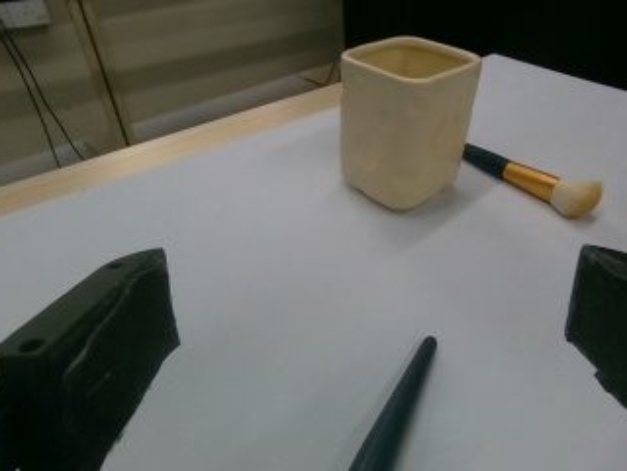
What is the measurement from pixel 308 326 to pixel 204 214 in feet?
0.467

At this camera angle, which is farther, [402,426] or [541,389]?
[541,389]

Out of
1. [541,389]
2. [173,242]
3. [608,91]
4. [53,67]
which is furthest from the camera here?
[53,67]

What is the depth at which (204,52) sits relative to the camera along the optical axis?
151.8 cm

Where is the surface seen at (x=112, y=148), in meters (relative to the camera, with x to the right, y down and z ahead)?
(-0.681, -0.296, 1.460)

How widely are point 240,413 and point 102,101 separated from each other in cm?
141.8

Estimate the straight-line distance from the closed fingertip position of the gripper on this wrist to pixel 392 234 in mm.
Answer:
212

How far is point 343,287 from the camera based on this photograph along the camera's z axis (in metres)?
0.280

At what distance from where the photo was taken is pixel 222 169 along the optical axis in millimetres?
398

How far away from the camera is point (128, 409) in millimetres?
75

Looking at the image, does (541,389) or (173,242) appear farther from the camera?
(173,242)

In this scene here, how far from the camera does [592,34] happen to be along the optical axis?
764mm

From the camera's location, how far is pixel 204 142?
1.590 ft

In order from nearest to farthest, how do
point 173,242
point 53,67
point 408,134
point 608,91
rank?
1. point 408,134
2. point 173,242
3. point 608,91
4. point 53,67

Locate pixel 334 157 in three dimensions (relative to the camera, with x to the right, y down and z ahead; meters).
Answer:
(0.020, -0.074, 0.409)

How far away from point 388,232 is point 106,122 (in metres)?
1.366

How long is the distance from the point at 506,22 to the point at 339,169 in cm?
77.8

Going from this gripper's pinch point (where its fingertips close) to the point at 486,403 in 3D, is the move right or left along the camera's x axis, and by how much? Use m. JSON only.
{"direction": "right", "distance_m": 0.076}

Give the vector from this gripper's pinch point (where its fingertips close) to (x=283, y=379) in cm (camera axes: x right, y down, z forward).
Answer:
(-3.0, 7.0, 11.6)

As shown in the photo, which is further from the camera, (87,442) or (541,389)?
(541,389)

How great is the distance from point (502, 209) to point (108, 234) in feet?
1.021

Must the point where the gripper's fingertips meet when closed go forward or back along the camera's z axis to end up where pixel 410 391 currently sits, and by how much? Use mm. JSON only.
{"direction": "forward", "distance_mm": 97}

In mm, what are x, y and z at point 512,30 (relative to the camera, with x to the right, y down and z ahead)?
(436, -450, 913)

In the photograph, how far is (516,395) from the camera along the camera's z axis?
217 mm

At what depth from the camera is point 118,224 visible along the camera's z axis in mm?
338

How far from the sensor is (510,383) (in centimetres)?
22.2

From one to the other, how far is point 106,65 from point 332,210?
1.295 metres
